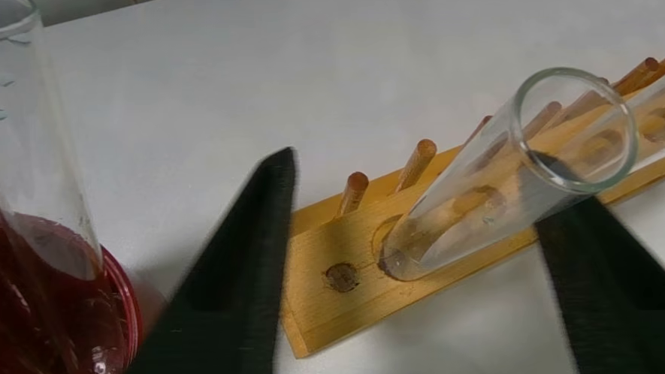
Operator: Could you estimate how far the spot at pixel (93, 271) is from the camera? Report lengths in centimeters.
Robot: 15.4
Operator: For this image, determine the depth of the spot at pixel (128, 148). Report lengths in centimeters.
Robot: 26.2
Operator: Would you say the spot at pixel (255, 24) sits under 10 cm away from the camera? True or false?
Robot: false
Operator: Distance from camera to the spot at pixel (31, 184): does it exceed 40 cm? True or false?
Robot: false
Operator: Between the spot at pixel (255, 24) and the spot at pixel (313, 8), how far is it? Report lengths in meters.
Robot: 0.038
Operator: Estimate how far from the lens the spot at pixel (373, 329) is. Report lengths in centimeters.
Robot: 23.4
